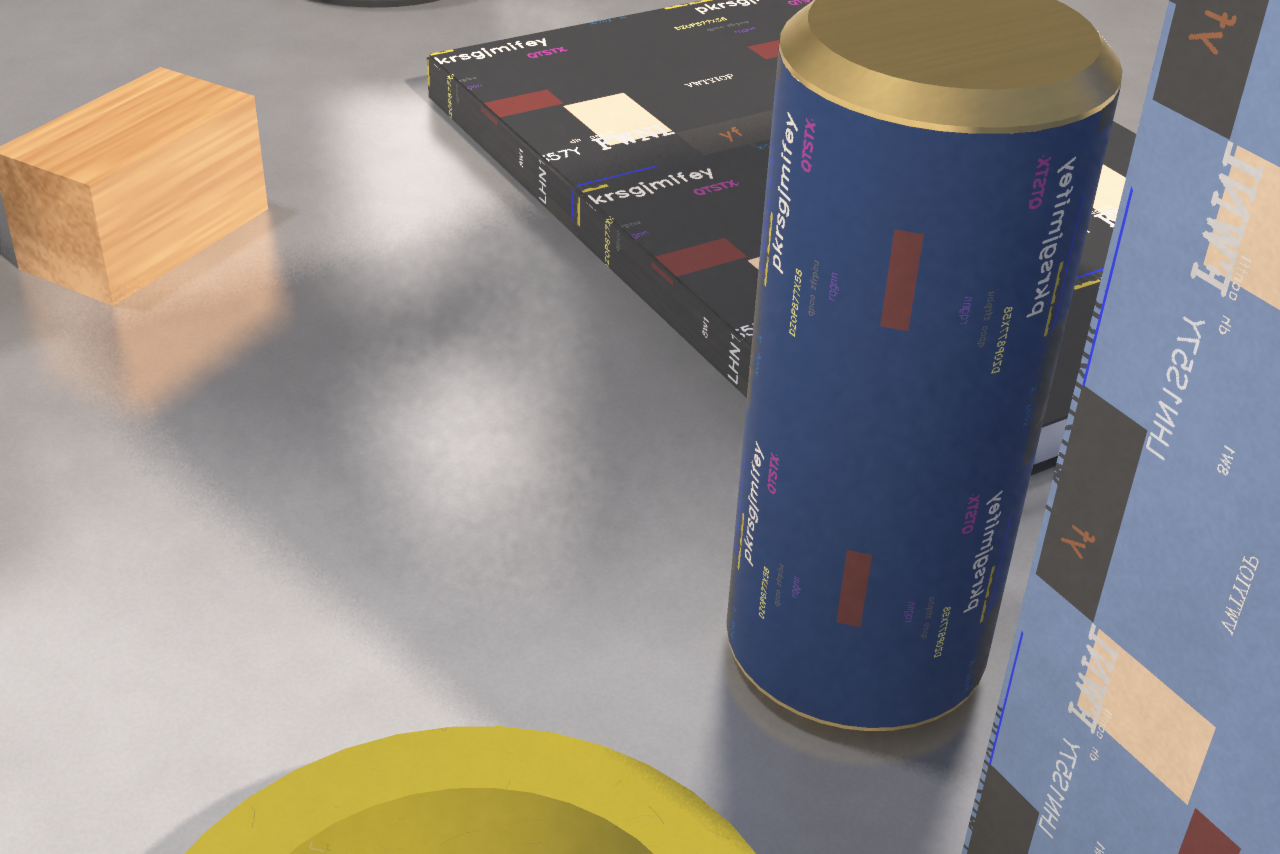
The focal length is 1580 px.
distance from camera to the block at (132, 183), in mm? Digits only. 409
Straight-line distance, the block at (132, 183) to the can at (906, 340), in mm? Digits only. 242
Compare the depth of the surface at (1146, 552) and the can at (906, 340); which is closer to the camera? surface at (1146, 552)
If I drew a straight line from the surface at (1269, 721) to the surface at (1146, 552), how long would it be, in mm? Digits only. 23
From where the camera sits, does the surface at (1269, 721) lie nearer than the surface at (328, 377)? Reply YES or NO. YES
